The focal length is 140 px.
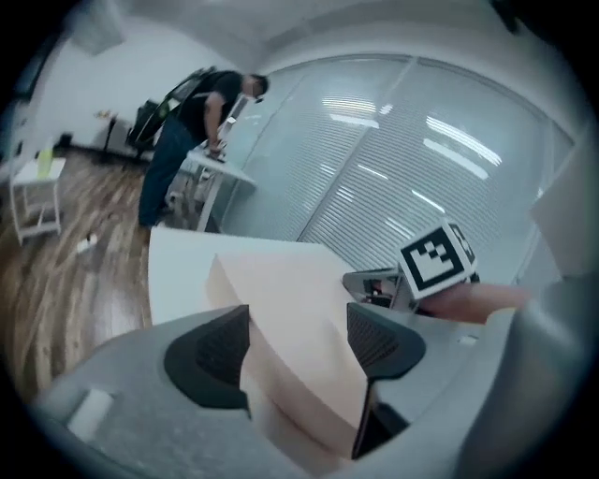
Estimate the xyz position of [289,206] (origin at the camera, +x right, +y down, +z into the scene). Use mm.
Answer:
(-65, -228, 1000)

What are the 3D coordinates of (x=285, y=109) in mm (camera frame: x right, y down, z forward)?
(-131, -1327, 1162)

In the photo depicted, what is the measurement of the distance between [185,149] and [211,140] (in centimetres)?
23.1

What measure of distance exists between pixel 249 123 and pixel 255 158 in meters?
0.840

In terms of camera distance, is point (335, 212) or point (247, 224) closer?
point (335, 212)

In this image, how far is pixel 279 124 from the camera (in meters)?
1.186

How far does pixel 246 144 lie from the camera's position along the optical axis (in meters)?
1.508

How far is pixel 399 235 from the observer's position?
59.2 centimetres

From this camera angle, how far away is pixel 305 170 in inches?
37.13

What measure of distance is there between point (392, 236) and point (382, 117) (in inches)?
29.37

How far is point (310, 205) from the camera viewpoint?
0.895 metres

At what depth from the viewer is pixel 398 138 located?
1.951 ft

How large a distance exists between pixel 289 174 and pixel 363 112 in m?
0.691

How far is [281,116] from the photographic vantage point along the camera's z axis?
1.189 m

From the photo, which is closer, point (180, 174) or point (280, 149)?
point (280, 149)

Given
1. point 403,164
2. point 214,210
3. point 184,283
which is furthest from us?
point 214,210

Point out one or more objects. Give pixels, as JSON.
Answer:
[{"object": "board", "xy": [291, 313]}]

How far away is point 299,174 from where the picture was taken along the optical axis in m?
0.970
